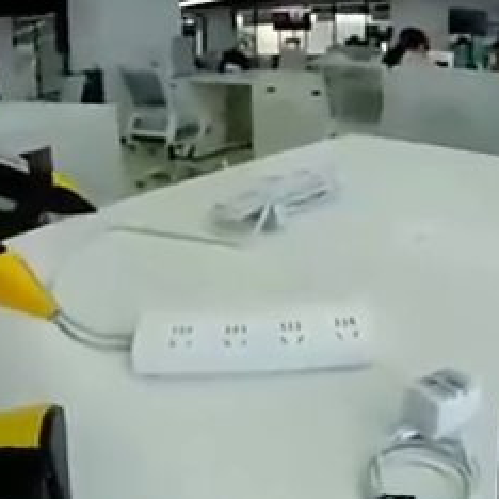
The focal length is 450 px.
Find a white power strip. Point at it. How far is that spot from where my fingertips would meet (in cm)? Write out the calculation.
Where the fingertips would meet: pixel (321, 404), depth ≈ 12.8 cm
White power strip: pixel (314, 337), depth ≈ 35.0 cm
Forward = object depth - fingertip depth = 35.0 - 12.8 = 22.2 cm
Right of the fingertips ≈ 1.3 cm
Down from the fingertips ≈ 3.8 cm
Total distance = sqrt(forward^2 + right^2 + down^2) = sqrt(22.2^2 + 1.3^2 + 3.8^2) = 22.6 cm
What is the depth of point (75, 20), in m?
4.238
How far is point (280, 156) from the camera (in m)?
1.016
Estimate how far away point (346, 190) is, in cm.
77.0
